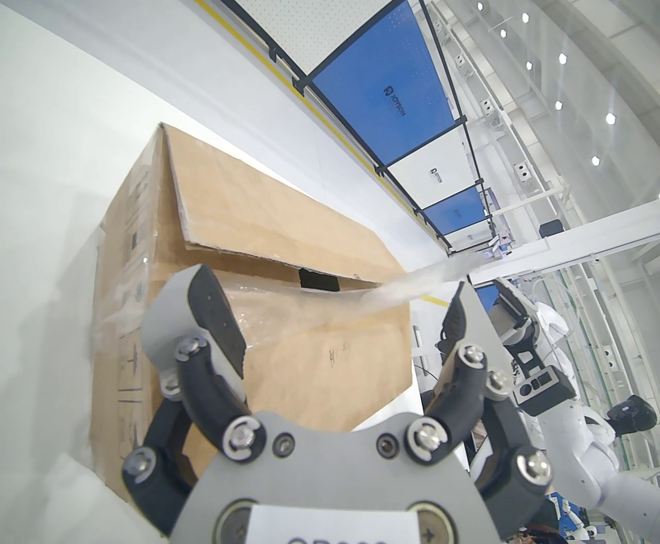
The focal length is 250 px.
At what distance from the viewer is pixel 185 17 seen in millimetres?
1247

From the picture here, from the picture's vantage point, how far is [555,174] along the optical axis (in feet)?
14.394

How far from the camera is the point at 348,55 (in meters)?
1.929

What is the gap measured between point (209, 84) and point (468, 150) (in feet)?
9.703

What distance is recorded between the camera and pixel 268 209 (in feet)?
0.622

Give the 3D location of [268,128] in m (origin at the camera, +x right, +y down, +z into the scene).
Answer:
(-0.438, -0.943, 1.578)

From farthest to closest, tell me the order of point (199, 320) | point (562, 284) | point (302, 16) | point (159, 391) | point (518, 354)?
point (562, 284), point (302, 16), point (518, 354), point (159, 391), point (199, 320)

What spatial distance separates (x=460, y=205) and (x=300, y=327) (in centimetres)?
456.1

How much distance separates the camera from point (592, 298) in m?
4.646

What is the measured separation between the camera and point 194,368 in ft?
0.227

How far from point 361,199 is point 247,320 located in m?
2.471

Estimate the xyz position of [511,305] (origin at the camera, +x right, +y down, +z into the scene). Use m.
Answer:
(0.234, 0.044, 0.323)

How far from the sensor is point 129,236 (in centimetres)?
16.6

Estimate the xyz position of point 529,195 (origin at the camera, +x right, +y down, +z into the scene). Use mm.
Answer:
(3704, -1484, 4560)

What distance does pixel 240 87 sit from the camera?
146.3 centimetres

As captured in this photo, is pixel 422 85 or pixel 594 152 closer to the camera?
pixel 422 85

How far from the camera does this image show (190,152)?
0.521 feet

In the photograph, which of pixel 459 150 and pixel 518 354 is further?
pixel 459 150

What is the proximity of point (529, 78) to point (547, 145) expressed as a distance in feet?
4.195

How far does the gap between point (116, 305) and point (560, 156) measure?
6.482 m

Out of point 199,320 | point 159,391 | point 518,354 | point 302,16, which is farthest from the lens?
point 302,16

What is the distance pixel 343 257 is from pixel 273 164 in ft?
4.906

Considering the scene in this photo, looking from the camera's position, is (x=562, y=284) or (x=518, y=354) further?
(x=562, y=284)
